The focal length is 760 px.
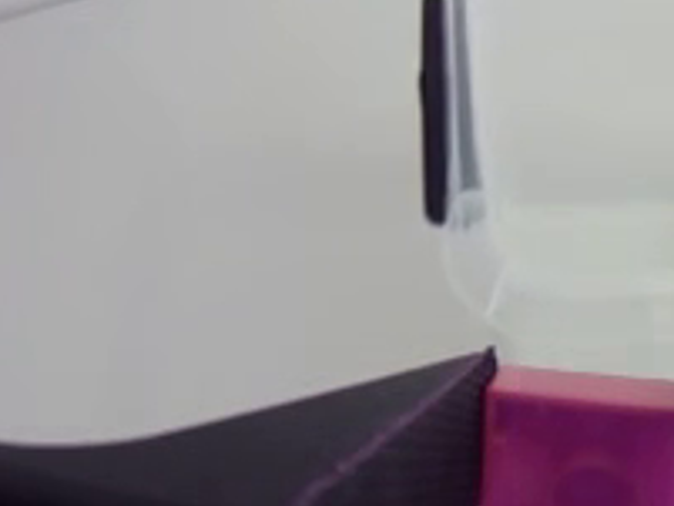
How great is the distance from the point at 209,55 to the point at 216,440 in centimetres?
46.0

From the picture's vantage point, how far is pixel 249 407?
360mm

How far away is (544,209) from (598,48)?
0.342 feet

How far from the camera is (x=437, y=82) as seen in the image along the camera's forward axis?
0.233 meters

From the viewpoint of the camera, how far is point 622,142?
355mm

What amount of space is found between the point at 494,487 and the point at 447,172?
0.130 metres

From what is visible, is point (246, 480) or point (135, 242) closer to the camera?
point (246, 480)

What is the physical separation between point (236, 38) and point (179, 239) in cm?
15.9

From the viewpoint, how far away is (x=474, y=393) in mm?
93

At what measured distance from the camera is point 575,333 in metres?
0.179

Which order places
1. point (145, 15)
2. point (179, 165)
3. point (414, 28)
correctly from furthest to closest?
1. point (145, 15)
2. point (414, 28)
3. point (179, 165)

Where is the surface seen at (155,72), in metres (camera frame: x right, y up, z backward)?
(-0.127, 0.115, -0.494)

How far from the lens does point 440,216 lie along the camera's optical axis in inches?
8.35

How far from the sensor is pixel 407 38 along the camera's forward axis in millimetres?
483

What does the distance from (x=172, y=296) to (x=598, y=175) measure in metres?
0.232

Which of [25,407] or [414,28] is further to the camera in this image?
[414,28]

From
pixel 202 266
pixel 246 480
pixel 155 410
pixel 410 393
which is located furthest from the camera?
pixel 202 266

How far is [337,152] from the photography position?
0.435m

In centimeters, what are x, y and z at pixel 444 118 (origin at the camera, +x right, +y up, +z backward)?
(3.2, 4.0, -22.3)

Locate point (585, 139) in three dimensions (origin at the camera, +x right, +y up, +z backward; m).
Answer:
(0.121, 0.056, -0.354)

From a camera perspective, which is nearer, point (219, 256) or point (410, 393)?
point (410, 393)

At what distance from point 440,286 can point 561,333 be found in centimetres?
20.0

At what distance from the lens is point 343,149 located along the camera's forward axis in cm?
43.8
